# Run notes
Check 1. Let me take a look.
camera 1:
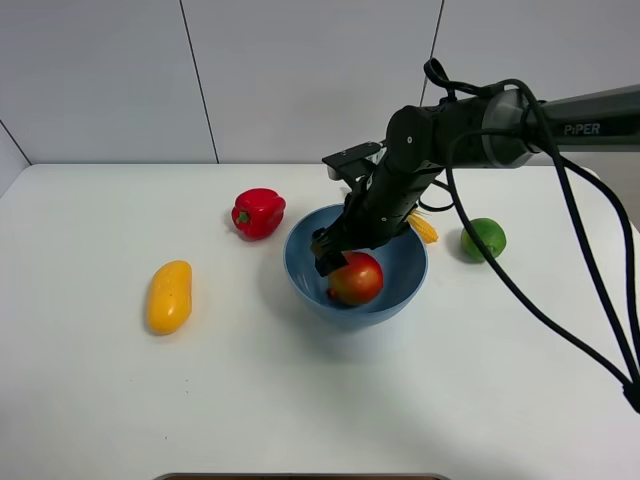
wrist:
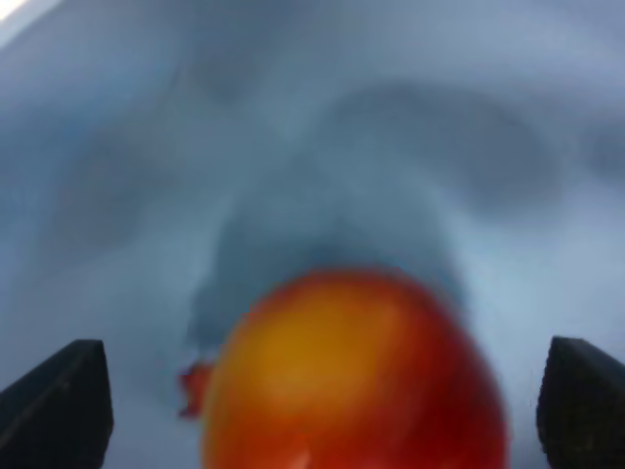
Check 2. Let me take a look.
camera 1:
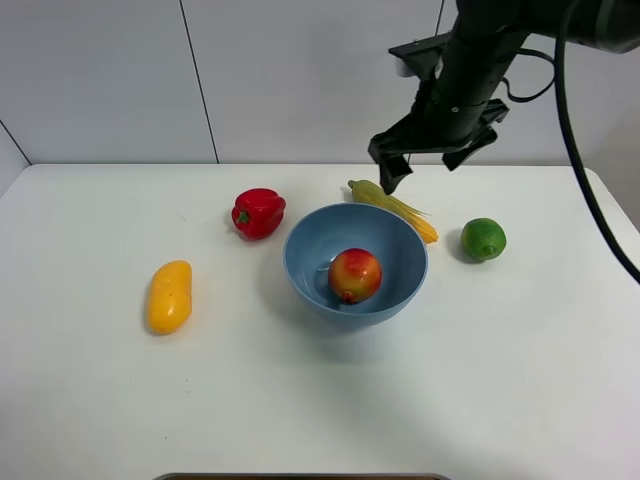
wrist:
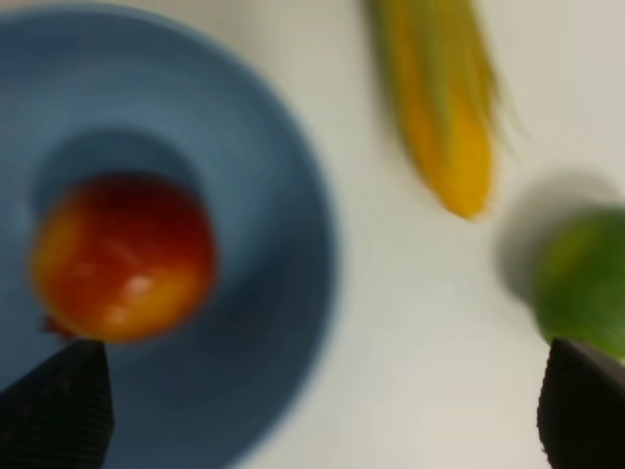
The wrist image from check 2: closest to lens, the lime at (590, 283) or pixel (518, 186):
the lime at (590, 283)
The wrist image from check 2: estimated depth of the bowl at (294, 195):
265 millimetres
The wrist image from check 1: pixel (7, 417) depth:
87 millimetres
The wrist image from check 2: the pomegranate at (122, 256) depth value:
237 millimetres
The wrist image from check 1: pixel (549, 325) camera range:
174 millimetres
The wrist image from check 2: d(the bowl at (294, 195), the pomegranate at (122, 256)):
77 millimetres
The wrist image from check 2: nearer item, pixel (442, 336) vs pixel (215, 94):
pixel (215, 94)
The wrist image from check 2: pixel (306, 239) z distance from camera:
258 millimetres
